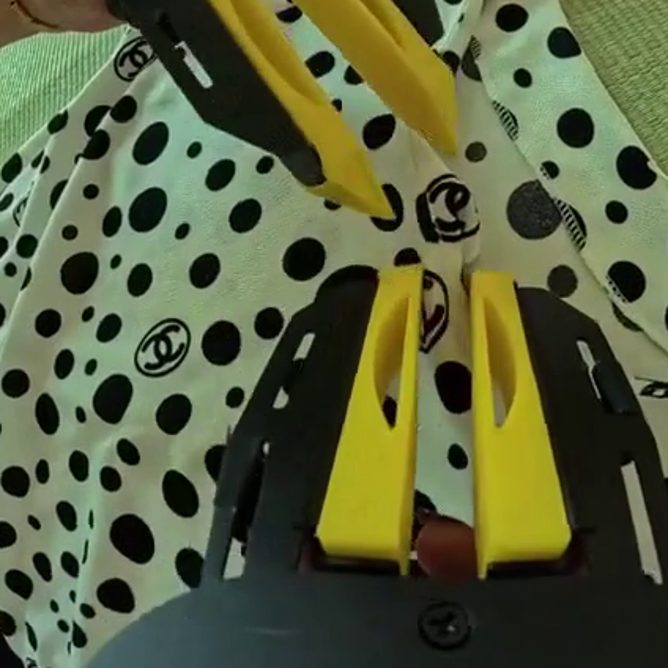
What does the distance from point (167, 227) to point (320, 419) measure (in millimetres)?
189

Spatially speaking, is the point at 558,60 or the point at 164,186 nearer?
the point at 558,60

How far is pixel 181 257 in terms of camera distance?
0.738 feet

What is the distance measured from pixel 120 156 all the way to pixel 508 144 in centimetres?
23.1

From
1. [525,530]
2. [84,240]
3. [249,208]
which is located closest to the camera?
[525,530]

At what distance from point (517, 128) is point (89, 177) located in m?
0.255

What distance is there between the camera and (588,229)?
150mm

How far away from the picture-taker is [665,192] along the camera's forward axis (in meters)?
0.132

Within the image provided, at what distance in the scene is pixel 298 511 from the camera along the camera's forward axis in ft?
0.226

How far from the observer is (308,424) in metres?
0.081

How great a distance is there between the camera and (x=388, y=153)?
180mm

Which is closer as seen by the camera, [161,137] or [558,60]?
[558,60]

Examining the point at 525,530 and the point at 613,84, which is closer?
the point at 525,530

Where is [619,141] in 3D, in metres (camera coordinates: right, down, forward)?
(0.113, -0.078, 0.141)

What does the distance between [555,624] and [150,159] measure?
279mm

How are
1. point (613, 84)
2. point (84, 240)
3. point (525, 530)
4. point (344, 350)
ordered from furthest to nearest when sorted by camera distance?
point (84, 240) > point (613, 84) > point (344, 350) > point (525, 530)

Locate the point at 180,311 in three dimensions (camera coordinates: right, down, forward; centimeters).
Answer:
(-7.8, -1.0, 21.9)

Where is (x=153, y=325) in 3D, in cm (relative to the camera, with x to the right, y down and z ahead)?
(-9.4, -0.3, 22.5)

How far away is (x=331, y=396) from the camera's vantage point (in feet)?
0.279

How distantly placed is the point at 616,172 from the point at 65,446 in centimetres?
31.5

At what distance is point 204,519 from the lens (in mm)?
200

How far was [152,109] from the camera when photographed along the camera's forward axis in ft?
0.820

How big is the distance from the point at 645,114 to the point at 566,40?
0.051m
